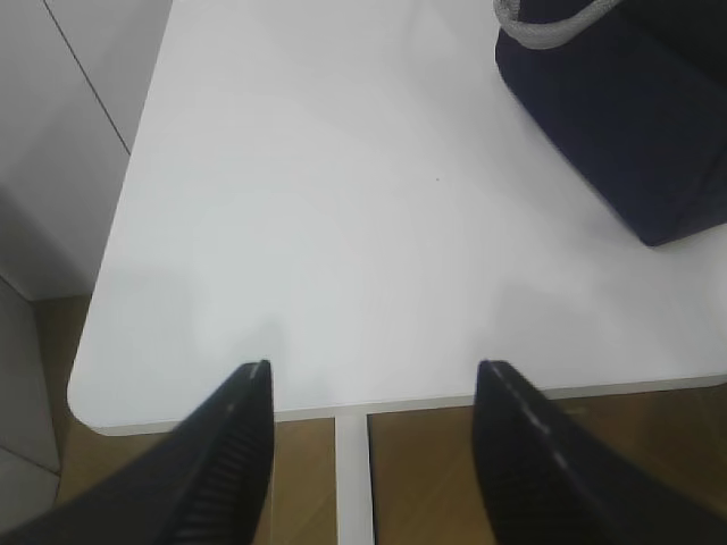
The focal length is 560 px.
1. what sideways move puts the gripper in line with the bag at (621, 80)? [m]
0.150 metres to the right
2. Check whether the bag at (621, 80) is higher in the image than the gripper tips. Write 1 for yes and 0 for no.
1
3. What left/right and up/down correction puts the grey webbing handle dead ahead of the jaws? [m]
0.093 metres to the right / 0.078 metres up
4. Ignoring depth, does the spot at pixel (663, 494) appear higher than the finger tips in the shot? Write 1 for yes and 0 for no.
0
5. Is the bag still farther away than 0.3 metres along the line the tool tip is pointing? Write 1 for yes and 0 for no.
0
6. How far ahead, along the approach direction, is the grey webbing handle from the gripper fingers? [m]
approximately 0.244 metres
